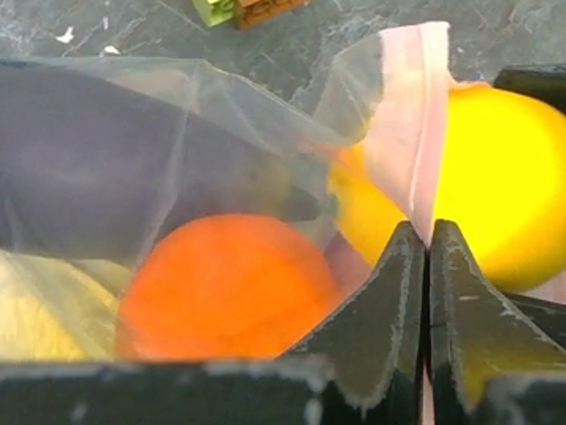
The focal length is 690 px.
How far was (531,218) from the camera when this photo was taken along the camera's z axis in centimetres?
17.7

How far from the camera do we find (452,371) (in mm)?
73

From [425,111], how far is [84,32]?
31.3 centimetres

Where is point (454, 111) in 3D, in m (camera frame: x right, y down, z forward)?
(0.047, -0.028, 0.184)

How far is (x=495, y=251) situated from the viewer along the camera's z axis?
0.175m

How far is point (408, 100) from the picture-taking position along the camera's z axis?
163mm

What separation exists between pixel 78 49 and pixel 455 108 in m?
0.294

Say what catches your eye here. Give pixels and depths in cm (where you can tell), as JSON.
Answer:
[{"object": "yellow lemon", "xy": [516, 179], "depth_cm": 17.7}, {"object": "purple eggplant", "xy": [72, 159]}]

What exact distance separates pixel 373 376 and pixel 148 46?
382 millimetres

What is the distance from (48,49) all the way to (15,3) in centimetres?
3.3

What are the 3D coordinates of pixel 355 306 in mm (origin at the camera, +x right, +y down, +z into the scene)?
(11, 13, 99)

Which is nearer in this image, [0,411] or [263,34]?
[0,411]

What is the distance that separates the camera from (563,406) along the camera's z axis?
31 mm

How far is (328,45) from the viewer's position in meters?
0.443

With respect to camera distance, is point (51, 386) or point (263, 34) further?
point (263, 34)

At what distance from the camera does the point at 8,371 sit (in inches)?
1.52

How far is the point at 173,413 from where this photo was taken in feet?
0.116

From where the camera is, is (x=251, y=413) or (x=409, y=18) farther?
(x=409, y=18)
